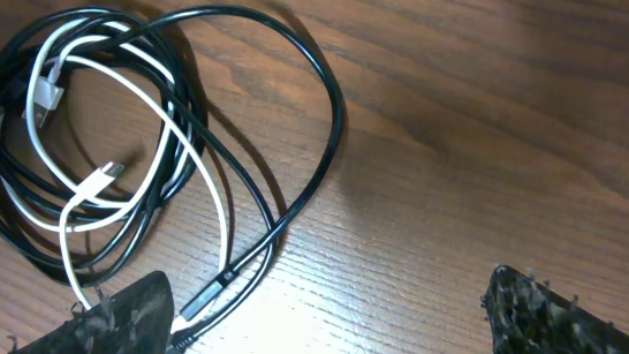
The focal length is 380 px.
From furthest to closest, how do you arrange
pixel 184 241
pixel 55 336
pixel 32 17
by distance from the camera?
1. pixel 32 17
2. pixel 184 241
3. pixel 55 336

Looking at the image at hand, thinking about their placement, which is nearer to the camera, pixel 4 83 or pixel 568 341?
pixel 568 341

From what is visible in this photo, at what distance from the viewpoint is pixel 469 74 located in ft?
0.568

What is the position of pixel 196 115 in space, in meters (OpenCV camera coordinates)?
(-0.061, -0.032, 0.194)

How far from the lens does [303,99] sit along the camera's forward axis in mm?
188

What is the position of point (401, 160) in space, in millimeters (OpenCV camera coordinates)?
(42, -8, 178)

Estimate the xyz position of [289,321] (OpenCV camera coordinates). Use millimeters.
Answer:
(-12, 71, 186)

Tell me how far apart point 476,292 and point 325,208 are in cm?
8.0

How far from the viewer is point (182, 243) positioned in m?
0.198

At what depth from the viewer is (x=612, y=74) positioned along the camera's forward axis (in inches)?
6.38

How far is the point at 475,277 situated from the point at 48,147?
23.9 centimetres

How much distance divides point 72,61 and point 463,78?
0.672 ft

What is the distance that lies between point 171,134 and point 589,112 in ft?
0.649

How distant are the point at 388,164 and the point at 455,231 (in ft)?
0.144

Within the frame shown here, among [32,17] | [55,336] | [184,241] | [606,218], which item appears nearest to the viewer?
[55,336]

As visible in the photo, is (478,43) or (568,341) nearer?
(568,341)

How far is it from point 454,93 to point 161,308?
15.0 cm

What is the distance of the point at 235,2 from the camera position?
195 mm

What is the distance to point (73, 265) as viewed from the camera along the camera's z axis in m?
0.204

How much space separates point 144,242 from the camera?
7.95 inches

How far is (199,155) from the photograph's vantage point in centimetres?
19.7

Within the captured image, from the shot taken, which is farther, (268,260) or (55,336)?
(268,260)

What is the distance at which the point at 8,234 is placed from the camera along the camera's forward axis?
211 mm
